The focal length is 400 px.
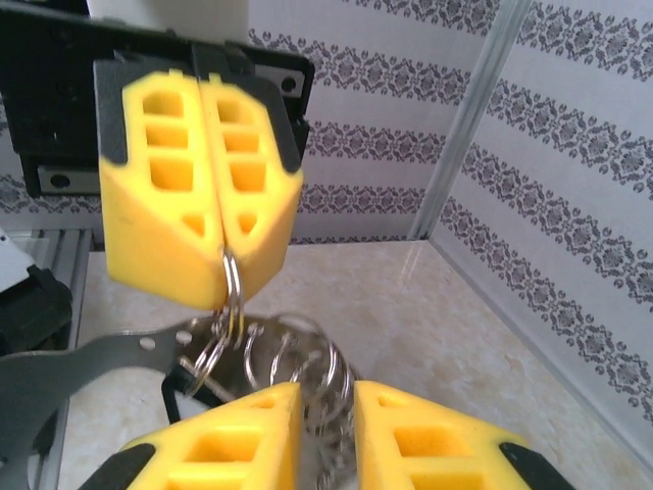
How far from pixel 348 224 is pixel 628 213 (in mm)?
526

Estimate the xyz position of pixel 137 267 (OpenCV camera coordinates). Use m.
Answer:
(-0.047, 0.005, 0.099)

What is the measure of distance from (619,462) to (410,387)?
0.303 m

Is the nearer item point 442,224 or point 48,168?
point 48,168

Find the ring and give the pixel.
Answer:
(231, 286)

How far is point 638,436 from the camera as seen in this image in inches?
23.27

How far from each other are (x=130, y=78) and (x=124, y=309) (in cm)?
55.5

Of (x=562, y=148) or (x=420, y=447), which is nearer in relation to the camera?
(x=420, y=447)

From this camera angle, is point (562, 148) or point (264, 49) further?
point (562, 148)

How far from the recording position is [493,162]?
83.0 centimetres

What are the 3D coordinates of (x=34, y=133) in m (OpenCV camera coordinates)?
(-0.093, -0.037, 0.126)

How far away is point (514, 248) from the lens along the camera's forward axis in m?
0.787

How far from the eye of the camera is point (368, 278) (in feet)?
2.580

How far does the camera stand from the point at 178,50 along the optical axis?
0.128 meters

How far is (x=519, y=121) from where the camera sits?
30.12 inches

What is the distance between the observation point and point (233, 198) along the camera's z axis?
0.098 metres

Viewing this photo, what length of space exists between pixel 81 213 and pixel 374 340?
0.550 m

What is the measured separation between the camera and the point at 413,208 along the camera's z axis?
0.983 m
